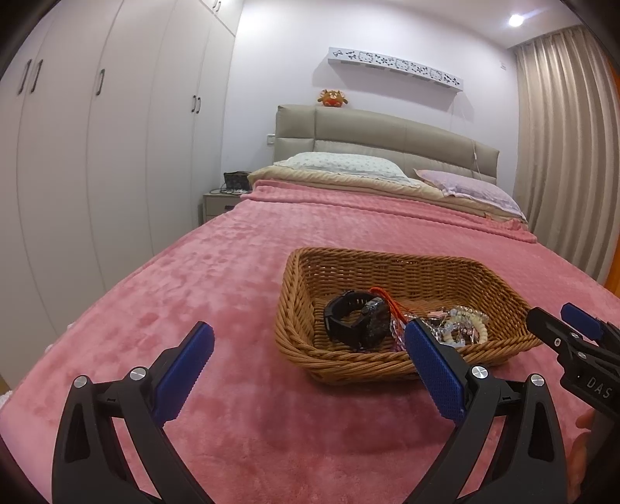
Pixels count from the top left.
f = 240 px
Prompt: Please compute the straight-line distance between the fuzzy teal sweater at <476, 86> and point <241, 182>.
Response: I can't answer that: there isn't a fuzzy teal sweater in the photo.

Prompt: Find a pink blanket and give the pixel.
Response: <194, 294>

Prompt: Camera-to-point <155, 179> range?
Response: 1.065 metres.

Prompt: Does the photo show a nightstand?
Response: Yes.

